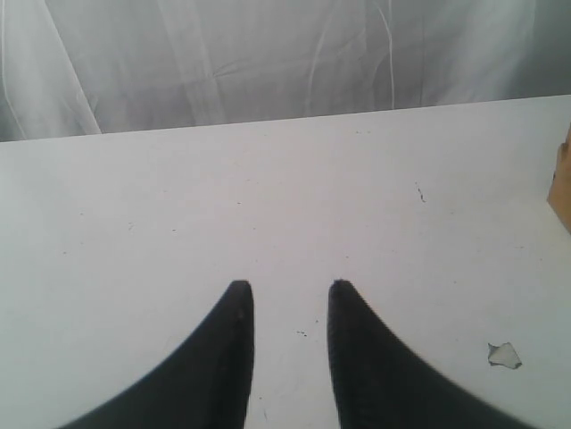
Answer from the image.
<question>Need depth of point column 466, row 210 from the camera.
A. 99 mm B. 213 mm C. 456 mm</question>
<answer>C</answer>
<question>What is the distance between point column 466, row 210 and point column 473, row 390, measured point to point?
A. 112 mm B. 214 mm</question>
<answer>B</answer>
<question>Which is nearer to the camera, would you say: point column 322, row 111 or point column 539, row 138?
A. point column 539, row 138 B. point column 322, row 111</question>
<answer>A</answer>
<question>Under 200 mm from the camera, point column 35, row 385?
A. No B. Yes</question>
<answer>A</answer>
